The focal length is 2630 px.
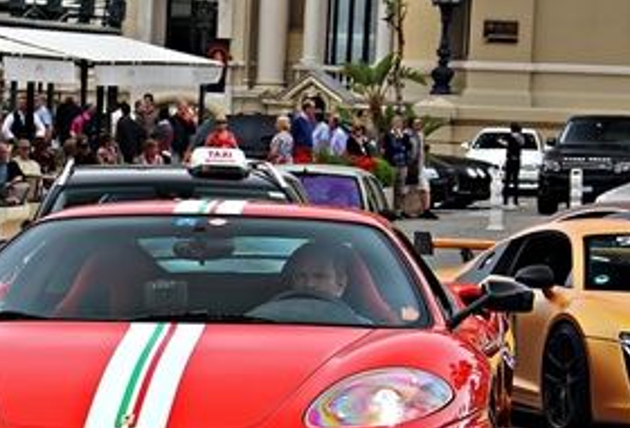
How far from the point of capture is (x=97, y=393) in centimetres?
798

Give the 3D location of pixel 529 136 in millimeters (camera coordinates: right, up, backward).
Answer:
(4915, 1775, -60531)

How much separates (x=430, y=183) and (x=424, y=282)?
142 feet

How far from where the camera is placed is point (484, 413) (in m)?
8.29

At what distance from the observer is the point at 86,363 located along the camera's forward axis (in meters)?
8.19

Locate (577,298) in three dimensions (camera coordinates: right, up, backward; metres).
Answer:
(1.59, -0.51, -16.01)

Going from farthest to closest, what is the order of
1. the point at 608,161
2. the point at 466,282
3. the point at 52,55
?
the point at 608,161, the point at 52,55, the point at 466,282

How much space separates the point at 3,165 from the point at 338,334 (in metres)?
25.2

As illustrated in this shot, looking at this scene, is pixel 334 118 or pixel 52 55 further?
pixel 334 118

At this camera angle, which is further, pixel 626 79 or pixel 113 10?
pixel 626 79

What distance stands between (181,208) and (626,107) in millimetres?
55838

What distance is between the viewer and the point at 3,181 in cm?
3347

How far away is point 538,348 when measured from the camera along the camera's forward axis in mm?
16311

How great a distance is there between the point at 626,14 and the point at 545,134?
3794mm

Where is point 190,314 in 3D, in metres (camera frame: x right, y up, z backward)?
(-0.42, -0.34, -8.88)

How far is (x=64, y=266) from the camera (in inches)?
366

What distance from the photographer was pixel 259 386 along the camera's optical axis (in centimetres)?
805

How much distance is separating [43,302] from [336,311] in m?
1.03

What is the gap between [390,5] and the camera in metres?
60.3

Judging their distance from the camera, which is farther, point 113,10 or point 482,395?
point 113,10

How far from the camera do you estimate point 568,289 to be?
1623cm

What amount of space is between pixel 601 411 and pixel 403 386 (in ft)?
25.0

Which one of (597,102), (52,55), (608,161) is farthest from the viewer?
(597,102)
